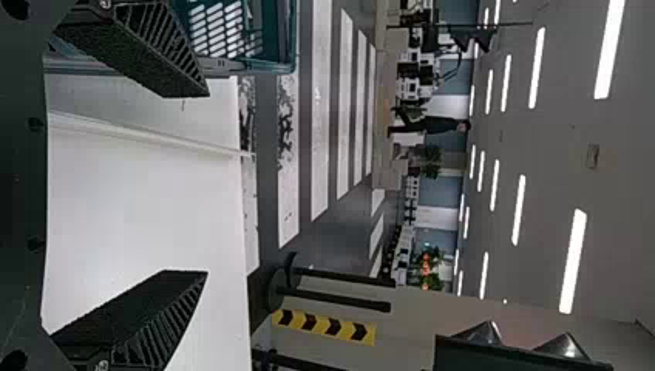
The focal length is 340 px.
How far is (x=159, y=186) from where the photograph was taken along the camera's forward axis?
16.85 inches

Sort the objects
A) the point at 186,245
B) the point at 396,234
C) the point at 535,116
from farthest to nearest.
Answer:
the point at 396,234 → the point at 535,116 → the point at 186,245

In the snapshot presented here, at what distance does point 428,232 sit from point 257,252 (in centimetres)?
1263.0

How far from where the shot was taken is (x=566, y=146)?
4088 millimetres

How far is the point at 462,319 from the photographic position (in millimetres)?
2547

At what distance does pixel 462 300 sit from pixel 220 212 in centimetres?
276.7

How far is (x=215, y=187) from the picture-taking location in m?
0.540

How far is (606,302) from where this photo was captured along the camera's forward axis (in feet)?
9.620

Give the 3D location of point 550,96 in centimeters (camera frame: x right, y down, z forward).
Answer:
(318.9, -125.0, 475.0)

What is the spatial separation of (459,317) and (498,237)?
542.1cm

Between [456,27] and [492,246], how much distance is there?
4.879 meters

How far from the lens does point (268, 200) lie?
238.2 centimetres

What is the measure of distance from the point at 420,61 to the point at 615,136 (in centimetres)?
669.1

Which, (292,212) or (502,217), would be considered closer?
(292,212)

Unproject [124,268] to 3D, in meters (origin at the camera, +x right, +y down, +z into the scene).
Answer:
(-0.235, 0.098, 0.385)

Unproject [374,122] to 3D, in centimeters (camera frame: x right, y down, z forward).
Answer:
(89.8, -116.9, 642.3)

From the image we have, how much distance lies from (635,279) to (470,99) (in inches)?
450.00

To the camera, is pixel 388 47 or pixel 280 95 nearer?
pixel 280 95

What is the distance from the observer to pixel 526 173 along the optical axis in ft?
18.625

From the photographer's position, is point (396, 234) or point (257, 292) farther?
point (396, 234)

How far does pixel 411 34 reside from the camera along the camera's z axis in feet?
27.103

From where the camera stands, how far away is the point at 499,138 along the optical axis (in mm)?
7968

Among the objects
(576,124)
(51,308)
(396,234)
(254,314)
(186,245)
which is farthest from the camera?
(396,234)
